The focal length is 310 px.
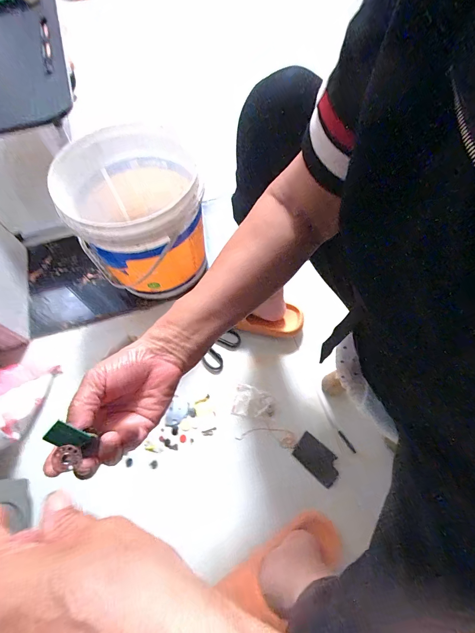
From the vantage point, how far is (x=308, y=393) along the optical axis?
0.621 meters

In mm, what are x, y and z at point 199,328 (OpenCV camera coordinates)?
(-37, 12, 303)

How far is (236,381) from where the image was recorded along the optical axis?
0.635 m

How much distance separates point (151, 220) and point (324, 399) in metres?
0.461

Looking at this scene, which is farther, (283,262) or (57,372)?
(57,372)

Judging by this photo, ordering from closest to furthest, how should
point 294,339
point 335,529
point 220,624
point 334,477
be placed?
point 220,624, point 335,529, point 334,477, point 294,339

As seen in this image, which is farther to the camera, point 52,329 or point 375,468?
point 52,329

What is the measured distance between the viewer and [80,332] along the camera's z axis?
0.701 meters

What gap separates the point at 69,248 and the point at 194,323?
2.302 feet

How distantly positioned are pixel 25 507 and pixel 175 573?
0.567 m

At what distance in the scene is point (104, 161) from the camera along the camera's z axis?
0.634 m

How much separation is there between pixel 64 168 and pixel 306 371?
24.68 inches

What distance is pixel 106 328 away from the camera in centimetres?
70.9

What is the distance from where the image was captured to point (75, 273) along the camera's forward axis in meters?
0.798

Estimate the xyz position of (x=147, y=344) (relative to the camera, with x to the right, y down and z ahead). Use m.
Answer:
(-0.085, 0.027, 0.291)

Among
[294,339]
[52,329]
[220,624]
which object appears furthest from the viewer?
[52,329]

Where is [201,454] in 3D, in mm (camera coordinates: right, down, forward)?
(-67, 260, 581)

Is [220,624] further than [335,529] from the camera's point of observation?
No

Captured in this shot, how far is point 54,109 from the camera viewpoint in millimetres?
1175

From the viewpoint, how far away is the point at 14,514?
49.5 cm

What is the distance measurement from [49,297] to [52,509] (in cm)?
78.9

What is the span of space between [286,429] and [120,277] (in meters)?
0.454

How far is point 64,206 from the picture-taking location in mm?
669
